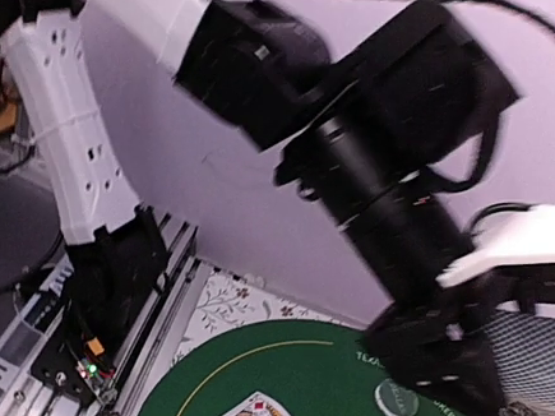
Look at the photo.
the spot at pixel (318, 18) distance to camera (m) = 0.47
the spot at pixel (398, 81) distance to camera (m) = 0.20
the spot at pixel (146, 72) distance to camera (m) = 0.53
